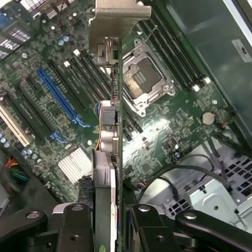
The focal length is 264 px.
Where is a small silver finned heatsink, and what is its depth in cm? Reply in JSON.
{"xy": [75, 164], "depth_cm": 40.8}
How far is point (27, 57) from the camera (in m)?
0.392
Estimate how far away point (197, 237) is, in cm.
9.3
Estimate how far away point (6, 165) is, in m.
0.364
